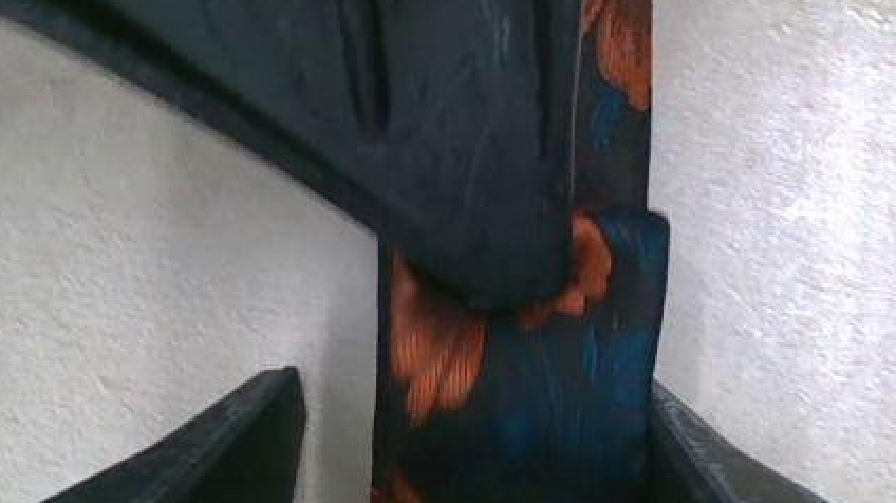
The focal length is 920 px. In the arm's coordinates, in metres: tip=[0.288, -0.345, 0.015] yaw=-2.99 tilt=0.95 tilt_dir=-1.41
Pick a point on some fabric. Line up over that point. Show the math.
Fabric: pixel (514, 389)
Going straight down, the gripper lands at: (459, 395)
Error right in the picture ≈ 0.008 m
Error up in the picture ≈ 0.002 m
Picture right, in the arm's axes = (cos(yaw), sin(yaw)) = (cos(-2.99), sin(-2.99)) = (-0.989, -0.151)
Picture up, in the arm's axes = (-sin(yaw), cos(yaw)) = (0.151, -0.989)
Move = error right × picture right + error up × picture up = 0.008 × (-0.989, -0.151) + 0.002 × (0.151, -0.989) = (-0.008, -0.003) m
New position = tip + move = (0.288, -0.345) + (-0.008, -0.003) = (0.280, -0.348) m
Length of the move = √((-0.008)² + (-0.003)²) = 0.009 m
Lined up before moving (within 0.02 m)? 0.009 < 0.02, so yes
